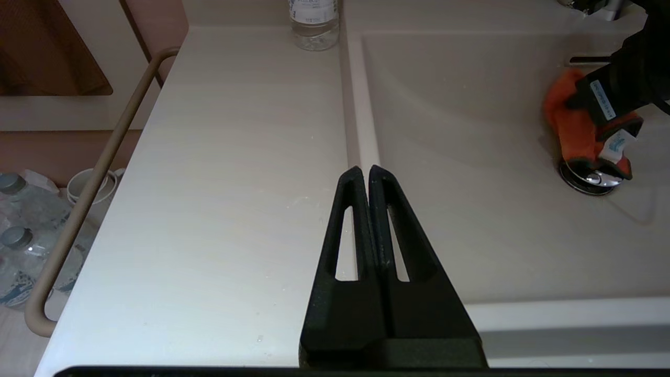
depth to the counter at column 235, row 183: 0.320 m
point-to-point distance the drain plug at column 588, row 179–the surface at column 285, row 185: 0.345 m
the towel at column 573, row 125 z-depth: 0.390 m
